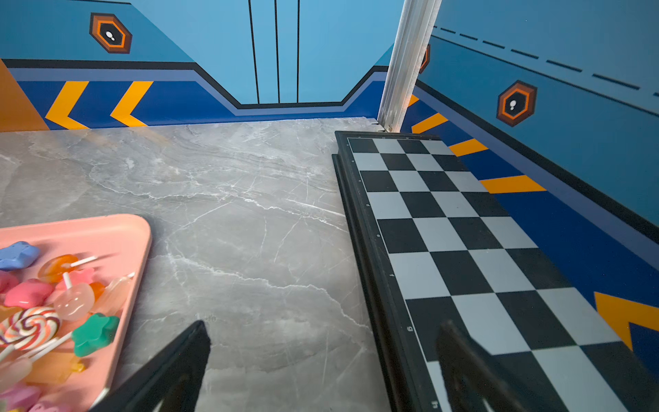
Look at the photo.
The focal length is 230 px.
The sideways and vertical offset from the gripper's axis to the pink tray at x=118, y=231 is 19.4 centimeters to the left and 3.3 centimeters down.
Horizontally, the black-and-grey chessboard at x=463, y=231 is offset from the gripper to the right.
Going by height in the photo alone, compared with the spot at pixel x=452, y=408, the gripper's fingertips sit higher.
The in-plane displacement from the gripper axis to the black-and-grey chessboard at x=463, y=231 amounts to 12.8 centimeters to the right and 3.0 centimeters down.
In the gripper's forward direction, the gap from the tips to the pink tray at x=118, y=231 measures 11.8 centimeters.
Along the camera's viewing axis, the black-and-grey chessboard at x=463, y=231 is 21.1 centimeters out.
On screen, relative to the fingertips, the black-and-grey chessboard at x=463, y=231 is higher.
